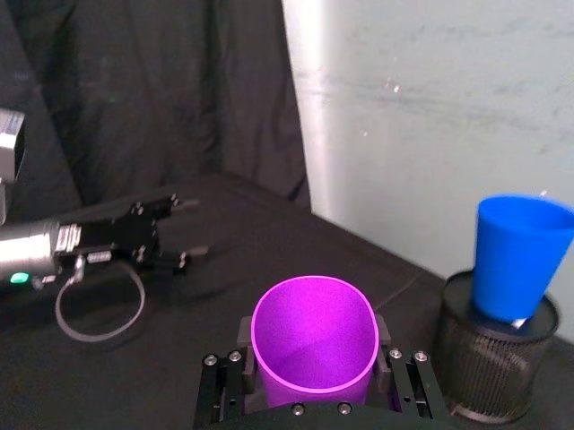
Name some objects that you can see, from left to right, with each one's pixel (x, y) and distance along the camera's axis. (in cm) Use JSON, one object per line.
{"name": "black mesh cylinder", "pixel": [486, 368], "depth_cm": 27.0}
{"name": "blue cup", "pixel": [522, 241], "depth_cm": 22.8}

